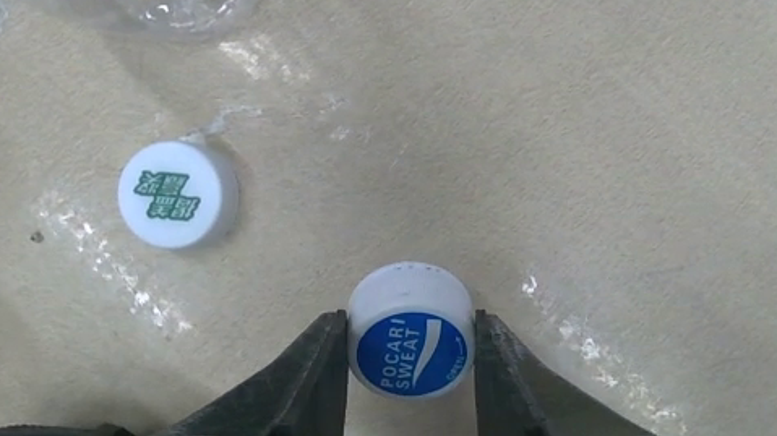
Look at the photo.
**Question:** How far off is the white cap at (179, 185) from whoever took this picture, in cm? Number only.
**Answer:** 16.7

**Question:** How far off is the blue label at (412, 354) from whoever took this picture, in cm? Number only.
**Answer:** 15.2

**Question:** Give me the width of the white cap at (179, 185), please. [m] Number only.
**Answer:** 0.031

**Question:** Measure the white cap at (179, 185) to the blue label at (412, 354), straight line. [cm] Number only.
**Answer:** 7.6

